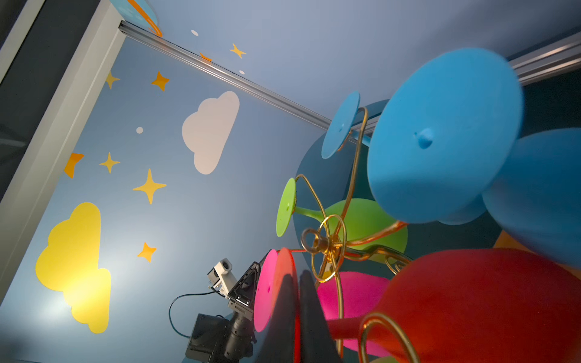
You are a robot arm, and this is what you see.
At what distance from the camera does the point at column 119, row 96 appear? No need to be exact. Use a full sentence.
=> The camera is separated from the point at column 119, row 96 by 71 cm.
Guess how far the point at column 143, row 345 is from the lens. No need to be exact. Use a full sentence.
=> The image puts the point at column 143, row 345 at a depth of 71 cm.
Tell me how far into the scene the point at column 192, row 89 sits, measured from the camera. No need to be exact. Use a full sentence.
=> From the lens, the point at column 192, row 89 is about 77 cm away.
Next: depth of the point at column 183, row 310 minus depth of the point at column 259, row 63. No need to be exact. Use a full sentence.
=> The difference in camera distance, the point at column 183, row 310 minus the point at column 259, row 63, is 10 cm.
